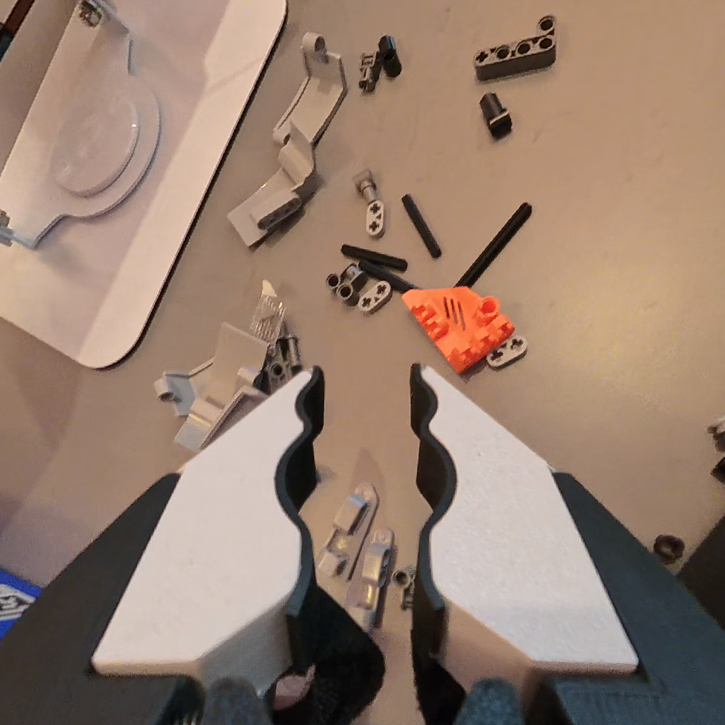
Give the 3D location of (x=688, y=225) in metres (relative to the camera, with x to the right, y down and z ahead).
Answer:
(0.112, -0.045, 0.179)

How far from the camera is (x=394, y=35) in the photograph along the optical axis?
0.251m

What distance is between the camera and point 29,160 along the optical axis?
33.1 centimetres

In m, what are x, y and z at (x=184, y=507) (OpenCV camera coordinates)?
(-0.031, 0.026, 0.083)

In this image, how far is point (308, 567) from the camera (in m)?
0.072

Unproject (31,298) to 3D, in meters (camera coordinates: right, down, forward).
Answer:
(-0.193, -0.034, 0.300)

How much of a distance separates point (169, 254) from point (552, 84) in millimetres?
191

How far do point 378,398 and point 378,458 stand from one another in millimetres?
25

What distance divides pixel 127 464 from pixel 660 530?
233 mm

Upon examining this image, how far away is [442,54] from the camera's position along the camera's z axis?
23.7cm

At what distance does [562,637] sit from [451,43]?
0.247m

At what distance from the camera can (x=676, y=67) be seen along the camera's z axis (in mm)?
196

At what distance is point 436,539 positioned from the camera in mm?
76

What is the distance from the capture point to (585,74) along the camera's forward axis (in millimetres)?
209

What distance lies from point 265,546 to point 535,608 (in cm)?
4.1

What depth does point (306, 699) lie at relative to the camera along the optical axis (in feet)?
0.511

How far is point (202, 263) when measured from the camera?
26.1 centimetres
